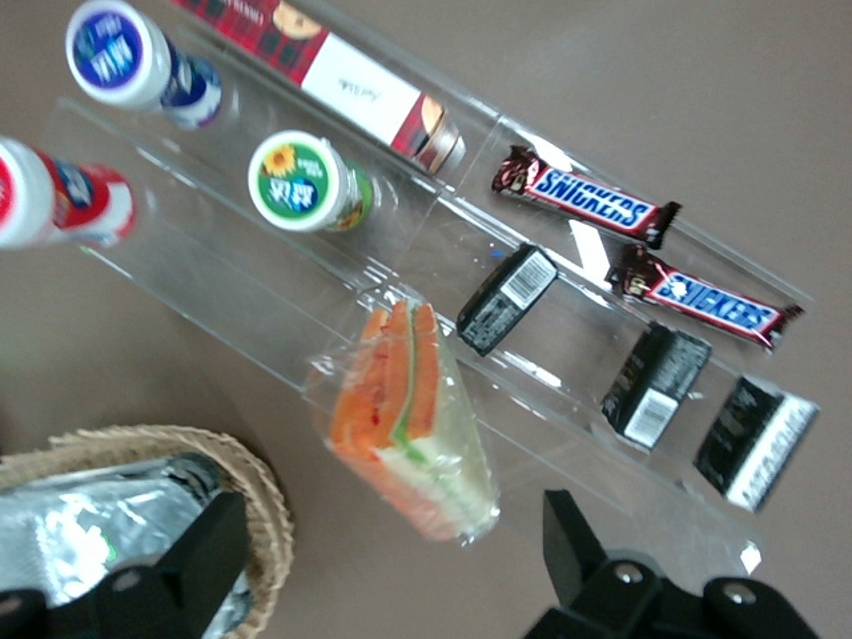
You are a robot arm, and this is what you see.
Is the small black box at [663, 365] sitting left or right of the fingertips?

right

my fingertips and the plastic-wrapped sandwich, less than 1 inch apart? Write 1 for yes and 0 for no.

0

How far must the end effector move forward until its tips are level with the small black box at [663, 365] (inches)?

6 inches

